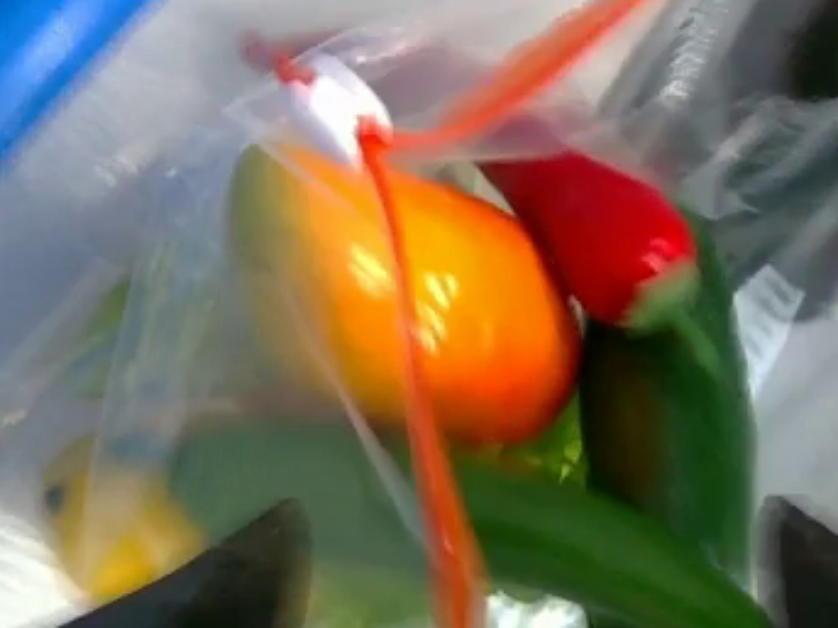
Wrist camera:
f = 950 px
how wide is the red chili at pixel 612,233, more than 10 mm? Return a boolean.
True
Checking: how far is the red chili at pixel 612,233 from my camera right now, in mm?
202 mm.
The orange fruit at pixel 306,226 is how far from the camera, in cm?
17.6 cm.
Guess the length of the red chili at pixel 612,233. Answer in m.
0.043 m.
